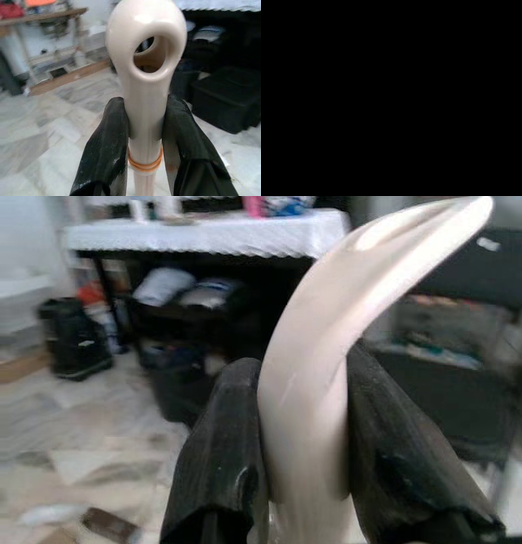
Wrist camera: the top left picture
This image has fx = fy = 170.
Depth of the spot at pixel [215, 13] from the viewer (cm)? around 116.8 centimetres
Depth of the spot at pixel [236, 148] from the viewer (cm)? around 95.8 centimetres
Depth of the spot at pixel [166, 76] from the viewer (cm)? around 6.7 centimetres
Depth of the spot at pixel [30, 158] from the viewer (cm)? around 104.0 centimetres
Depth of the spot at pixel [245, 141] from the viewer (cm)? around 99.0 centimetres
Depth of the spot at pixel [252, 95] from the viewer (cm)? around 95.9 centimetres
The spot at pixel [155, 45] — depth (cm)? around 6.7 centimetres
what is distance between the spot at pixel [215, 13] and the spot at pixel [236, 148]
[cm] around 91.7 centimetres
